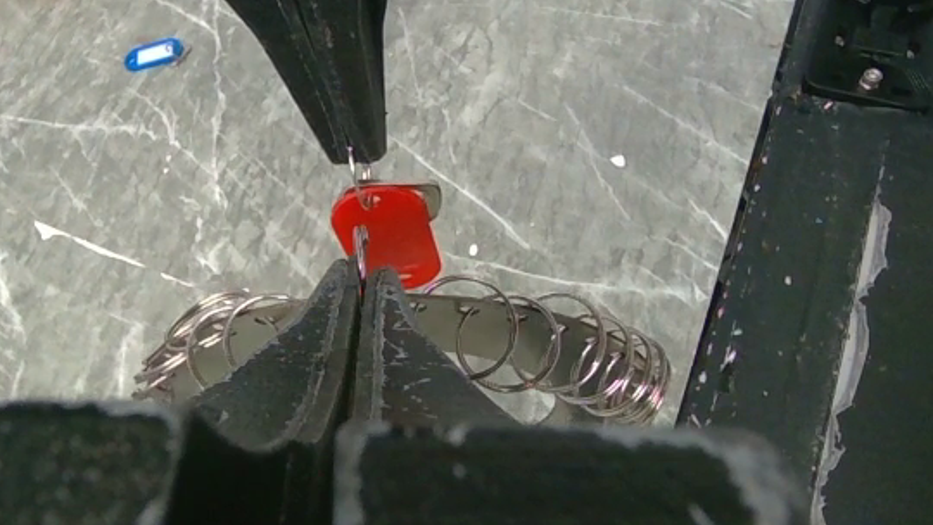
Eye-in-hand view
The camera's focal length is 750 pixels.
measured depth of the red plastic key tag = 7 in
